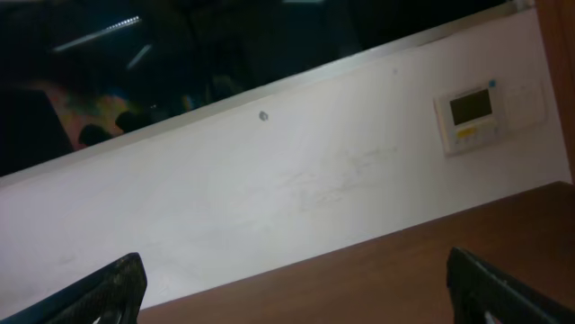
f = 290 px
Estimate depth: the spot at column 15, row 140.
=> 25.4 inches.
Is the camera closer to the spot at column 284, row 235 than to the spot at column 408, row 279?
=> no
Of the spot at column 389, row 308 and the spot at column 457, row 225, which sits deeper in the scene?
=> The more distant is the spot at column 457, row 225.
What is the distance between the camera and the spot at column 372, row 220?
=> Its depth is about 25.4 inches.
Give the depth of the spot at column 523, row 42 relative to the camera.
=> That's 22.4 inches.
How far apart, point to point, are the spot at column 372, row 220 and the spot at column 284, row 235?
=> roughly 7.8 inches
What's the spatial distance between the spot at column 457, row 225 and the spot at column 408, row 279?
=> It's about 7.6 inches.
